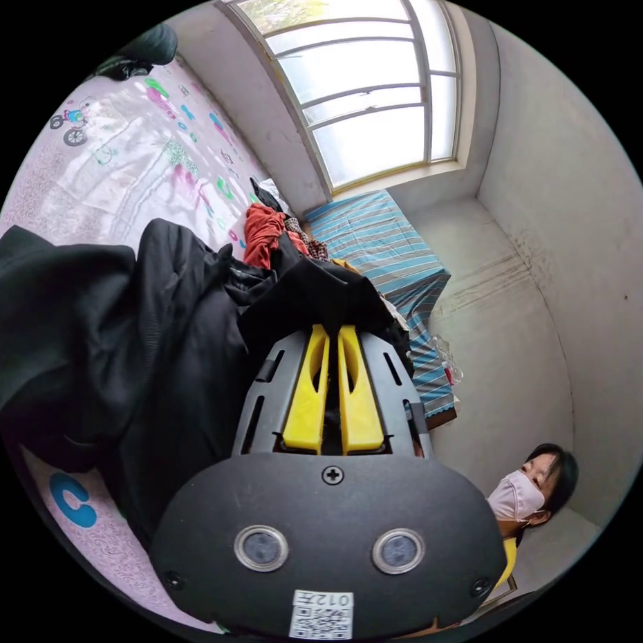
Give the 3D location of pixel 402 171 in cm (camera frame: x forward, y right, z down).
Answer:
(189.8, 100.4, -189.5)

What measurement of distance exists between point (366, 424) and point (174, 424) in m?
0.199

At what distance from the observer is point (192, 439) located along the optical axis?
0.526 feet

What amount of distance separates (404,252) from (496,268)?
1.613 metres

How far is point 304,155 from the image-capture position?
1411 millimetres

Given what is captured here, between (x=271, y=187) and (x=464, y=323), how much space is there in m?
2.358

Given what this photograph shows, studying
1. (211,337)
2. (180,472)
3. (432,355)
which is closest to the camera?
(180,472)

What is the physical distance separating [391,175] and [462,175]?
1051 millimetres

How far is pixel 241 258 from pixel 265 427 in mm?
531

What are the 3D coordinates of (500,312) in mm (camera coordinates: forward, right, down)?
(1764, 2200, -135)

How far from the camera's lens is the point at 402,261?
4.992ft

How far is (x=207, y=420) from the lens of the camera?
0.612 ft

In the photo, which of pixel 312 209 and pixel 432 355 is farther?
pixel 312 209

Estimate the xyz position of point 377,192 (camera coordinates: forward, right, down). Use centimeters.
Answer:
(181.4, 60.6, -141.8)

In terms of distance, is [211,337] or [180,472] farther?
[211,337]

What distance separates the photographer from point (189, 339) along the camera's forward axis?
0.210 meters

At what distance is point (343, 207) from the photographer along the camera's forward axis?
1.902m

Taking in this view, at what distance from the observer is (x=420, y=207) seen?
2.286 metres

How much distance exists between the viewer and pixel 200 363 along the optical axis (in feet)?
0.697

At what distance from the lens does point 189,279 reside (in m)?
0.231

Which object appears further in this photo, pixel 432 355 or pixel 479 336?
pixel 479 336

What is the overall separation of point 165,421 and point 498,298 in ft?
9.584

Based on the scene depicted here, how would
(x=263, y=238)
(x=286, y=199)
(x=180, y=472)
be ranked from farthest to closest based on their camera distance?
(x=286, y=199) → (x=263, y=238) → (x=180, y=472)
